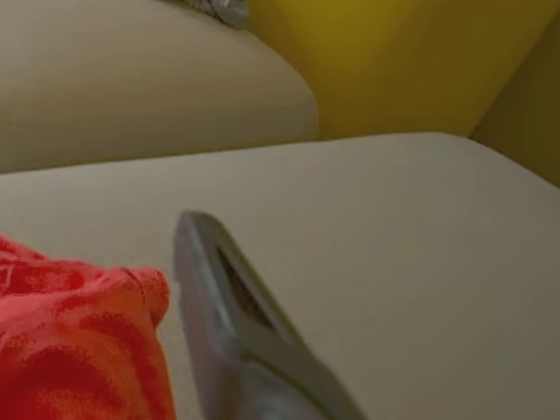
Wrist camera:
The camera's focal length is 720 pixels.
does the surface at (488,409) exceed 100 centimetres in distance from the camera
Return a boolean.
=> False
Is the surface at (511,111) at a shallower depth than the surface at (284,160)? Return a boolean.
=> False
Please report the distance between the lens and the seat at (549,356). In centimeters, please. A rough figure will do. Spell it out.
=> Sixty-two centimetres
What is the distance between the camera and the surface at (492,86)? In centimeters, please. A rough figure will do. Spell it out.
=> One hundred nine centimetres
